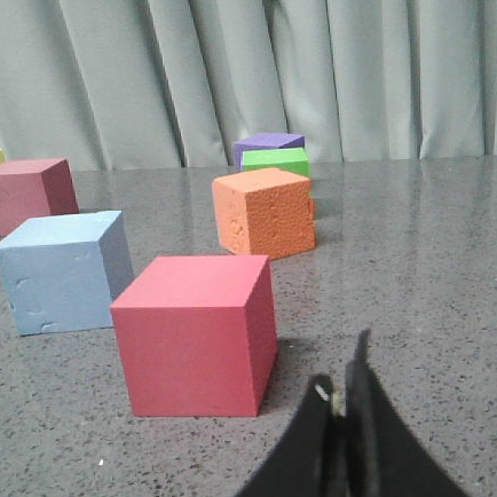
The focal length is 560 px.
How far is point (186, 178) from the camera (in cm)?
72.6
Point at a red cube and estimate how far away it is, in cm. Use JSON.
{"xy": [196, 333], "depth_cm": 25.4}
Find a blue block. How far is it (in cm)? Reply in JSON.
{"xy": [64, 269], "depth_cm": 34.7}
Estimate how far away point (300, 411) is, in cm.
9.6
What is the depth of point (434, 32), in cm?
70.2
